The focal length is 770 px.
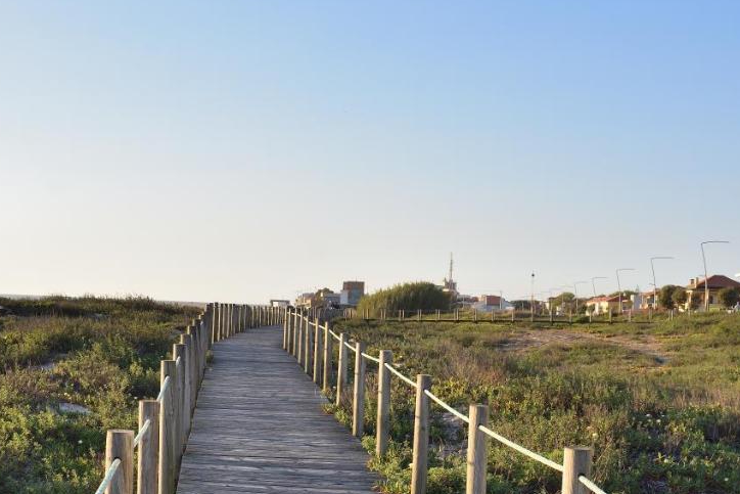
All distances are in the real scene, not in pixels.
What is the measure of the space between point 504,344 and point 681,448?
19.9m

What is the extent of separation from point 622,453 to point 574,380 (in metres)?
3.96

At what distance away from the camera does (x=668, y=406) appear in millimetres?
11922

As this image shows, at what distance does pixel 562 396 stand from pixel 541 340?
67.8ft

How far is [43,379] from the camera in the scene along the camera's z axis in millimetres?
12016

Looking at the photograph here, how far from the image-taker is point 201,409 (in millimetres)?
11565

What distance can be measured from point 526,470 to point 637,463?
5.15 ft

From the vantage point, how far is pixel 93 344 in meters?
15.9

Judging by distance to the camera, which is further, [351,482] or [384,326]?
[384,326]

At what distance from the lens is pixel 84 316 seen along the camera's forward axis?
963 inches

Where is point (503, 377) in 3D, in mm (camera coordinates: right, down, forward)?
(2154, 2166, 12874)

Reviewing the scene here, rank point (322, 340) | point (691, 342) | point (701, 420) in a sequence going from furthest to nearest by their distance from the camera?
point (691, 342)
point (322, 340)
point (701, 420)

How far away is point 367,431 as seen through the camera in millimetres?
10170

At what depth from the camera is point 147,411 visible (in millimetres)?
5294

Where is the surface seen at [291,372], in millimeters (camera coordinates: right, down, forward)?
(-1688, 2709, 16355)

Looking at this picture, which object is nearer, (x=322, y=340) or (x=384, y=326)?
(x=322, y=340)

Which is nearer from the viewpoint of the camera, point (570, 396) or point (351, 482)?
point (351, 482)

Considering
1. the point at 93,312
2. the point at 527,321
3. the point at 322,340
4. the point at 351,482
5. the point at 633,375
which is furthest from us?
the point at 527,321

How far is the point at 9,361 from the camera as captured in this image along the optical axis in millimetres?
14296

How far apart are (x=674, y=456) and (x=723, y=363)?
1450 cm

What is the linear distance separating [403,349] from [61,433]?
9583mm

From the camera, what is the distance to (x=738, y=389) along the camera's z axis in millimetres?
15515

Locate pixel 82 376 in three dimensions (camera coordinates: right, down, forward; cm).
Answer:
(-481, 217, 1236)
